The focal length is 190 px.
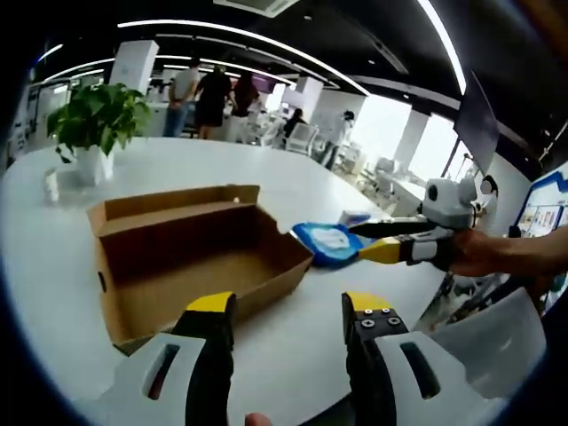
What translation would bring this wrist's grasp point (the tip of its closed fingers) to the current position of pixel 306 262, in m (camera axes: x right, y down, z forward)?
(0.026, 0.023, 0.141)

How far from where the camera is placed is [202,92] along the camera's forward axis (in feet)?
6.803

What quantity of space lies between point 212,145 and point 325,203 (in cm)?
66.6

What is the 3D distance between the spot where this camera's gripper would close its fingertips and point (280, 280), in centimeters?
11.6

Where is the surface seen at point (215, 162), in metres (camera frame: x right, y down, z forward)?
(-0.304, -0.196, 0.697)

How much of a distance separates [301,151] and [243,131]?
1.023 meters

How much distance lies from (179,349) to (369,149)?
575.9 cm

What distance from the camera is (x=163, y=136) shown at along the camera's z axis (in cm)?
213.9

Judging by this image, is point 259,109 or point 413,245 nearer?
point 413,245

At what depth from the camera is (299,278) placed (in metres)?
0.289

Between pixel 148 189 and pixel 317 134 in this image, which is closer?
pixel 148 189

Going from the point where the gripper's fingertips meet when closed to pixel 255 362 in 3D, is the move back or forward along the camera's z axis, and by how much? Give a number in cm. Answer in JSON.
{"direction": "forward", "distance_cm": 5.9}

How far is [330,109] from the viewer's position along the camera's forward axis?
5.836 metres

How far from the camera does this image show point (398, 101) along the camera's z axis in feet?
13.408

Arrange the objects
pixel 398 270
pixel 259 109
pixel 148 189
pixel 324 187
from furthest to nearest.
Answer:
pixel 259 109 > pixel 324 187 > pixel 398 270 > pixel 148 189

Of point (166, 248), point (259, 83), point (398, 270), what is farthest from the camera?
point (259, 83)

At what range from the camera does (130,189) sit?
37.3 cm

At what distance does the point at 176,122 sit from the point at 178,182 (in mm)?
2380

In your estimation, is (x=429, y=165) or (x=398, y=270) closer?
(x=398, y=270)

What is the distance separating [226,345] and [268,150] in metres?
1.149

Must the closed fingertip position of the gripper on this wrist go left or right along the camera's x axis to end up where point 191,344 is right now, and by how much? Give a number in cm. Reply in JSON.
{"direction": "left", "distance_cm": 3.5}

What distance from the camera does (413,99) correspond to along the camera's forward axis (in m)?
3.743

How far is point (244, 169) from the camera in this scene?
0.717 meters

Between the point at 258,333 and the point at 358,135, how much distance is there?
598.1 centimetres

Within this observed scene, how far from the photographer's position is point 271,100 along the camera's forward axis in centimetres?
402.3

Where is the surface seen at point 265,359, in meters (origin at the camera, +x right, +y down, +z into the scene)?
(-0.033, 0.198, 0.191)

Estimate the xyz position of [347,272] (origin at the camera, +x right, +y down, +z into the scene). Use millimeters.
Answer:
(129, 138, 397)
